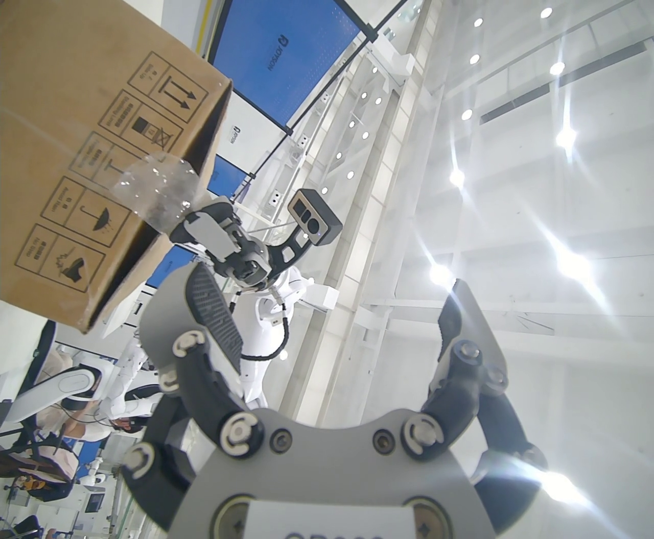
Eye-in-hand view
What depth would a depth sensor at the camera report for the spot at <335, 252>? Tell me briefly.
I'd say 23.0 feet.

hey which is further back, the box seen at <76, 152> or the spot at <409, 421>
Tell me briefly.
The box seen at <76, 152> is further away.

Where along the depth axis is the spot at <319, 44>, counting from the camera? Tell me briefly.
That's 6.4 feet.

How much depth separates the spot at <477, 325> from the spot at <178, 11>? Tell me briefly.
I'd say 4.5 feet.

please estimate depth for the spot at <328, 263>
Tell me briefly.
I'd say 22.9 feet.

